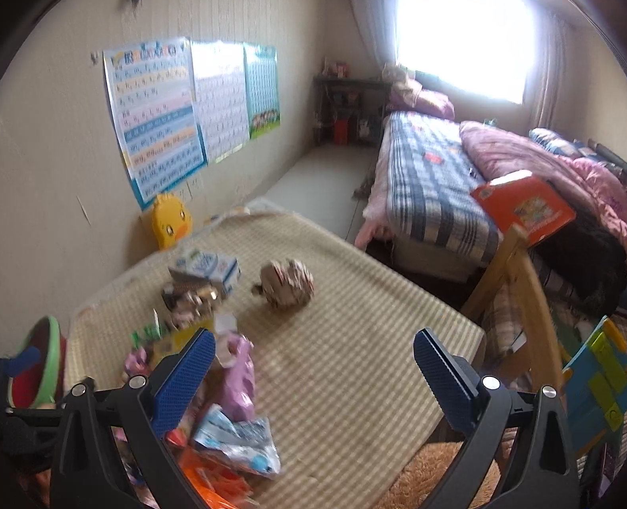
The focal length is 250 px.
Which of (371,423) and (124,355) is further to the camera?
(124,355)

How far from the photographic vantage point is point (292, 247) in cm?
43.0

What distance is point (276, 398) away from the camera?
237 millimetres

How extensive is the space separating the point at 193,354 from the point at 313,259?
1.072 ft

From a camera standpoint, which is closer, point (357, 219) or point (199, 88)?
point (199, 88)

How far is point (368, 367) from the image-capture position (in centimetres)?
26.4

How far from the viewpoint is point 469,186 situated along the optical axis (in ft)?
1.861

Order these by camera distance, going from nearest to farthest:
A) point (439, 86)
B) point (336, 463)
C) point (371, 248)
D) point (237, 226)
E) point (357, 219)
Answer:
point (336, 463) < point (237, 226) < point (371, 248) < point (357, 219) < point (439, 86)

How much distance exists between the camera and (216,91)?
83.9 cm

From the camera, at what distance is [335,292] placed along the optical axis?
354mm

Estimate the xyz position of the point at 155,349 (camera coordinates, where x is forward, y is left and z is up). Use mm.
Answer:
(233, 192, -113)

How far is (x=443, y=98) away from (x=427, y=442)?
2.476 meters

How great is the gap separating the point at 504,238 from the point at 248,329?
0.468 m

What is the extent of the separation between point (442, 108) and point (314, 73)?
119.2 cm

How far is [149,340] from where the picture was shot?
0.253m

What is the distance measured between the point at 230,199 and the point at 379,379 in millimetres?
1147

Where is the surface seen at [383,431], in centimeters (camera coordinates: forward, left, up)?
(20.2, -7.5, -18.8)

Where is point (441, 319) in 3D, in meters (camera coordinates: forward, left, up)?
(0.307, -0.185, -0.093)

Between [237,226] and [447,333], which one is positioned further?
[237,226]

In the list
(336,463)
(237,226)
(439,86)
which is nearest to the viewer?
(336,463)

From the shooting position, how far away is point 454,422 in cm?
6.0

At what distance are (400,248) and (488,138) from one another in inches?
26.86

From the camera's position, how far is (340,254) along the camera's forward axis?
1.355ft
